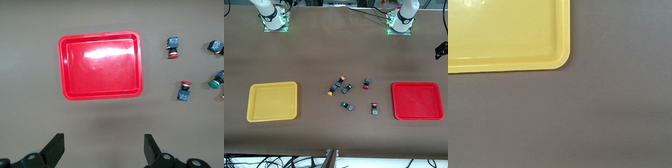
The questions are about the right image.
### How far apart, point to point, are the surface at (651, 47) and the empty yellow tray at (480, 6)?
About 0.354 m

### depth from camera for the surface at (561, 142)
About 0.630 m

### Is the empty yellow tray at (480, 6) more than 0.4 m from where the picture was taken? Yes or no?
Yes

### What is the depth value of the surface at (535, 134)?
About 0.622 m

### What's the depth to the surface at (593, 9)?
About 0.583 m

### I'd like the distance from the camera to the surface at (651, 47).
About 0.607 m

